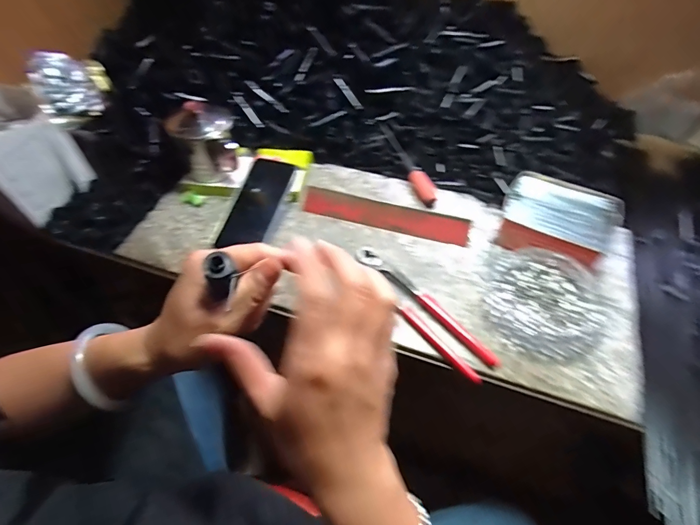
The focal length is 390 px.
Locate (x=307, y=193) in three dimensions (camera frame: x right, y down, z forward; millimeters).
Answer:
(-61, -99, 552)

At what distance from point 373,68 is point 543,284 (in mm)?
409

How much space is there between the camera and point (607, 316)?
1.430 ft

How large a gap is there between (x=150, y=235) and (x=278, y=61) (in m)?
0.351

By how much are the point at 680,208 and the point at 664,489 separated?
1.258 feet

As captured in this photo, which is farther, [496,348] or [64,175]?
[64,175]

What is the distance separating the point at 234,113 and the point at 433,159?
313 millimetres

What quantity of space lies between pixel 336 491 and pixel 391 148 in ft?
1.602

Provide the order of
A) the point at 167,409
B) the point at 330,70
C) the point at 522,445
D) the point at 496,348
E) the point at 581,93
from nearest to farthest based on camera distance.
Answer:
the point at 496,348
the point at 167,409
the point at 330,70
the point at 581,93
the point at 522,445

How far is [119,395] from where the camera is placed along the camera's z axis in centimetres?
29.8

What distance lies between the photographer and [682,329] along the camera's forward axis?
427 millimetres

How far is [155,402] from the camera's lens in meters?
0.550

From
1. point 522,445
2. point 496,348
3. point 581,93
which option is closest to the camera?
point 496,348

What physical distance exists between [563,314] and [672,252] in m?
0.196

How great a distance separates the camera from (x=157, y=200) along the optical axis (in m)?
0.583

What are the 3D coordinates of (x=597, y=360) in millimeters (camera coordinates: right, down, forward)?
(263, 105, 411)

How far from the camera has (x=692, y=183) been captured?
0.563m

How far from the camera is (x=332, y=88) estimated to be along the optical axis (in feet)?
2.035

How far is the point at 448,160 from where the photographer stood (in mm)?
584

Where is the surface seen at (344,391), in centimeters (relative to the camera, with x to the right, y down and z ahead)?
(-0.3, 7.1, 21.2)

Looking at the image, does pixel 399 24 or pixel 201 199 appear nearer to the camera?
pixel 201 199

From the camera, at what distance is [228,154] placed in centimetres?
54.2

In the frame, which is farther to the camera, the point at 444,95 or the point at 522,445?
the point at 522,445
